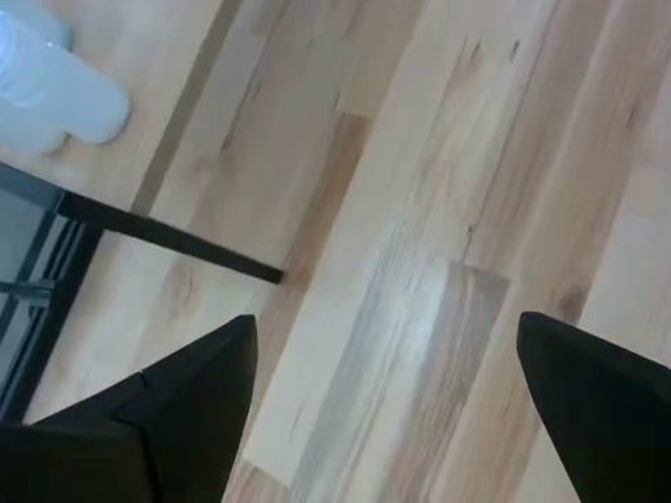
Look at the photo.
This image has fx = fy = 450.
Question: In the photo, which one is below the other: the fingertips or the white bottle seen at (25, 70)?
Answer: In the photo, the fingertips are below the white bottle seen at (25, 70).

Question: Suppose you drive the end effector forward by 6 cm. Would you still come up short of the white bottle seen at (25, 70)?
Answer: Yep

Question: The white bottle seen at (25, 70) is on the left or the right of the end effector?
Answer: It's left for the white bottle seen at (25, 70).

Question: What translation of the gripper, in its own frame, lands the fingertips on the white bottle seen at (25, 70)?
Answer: Move the gripper 14.2 cm left, 6.4 cm up and 10.2 cm forward.

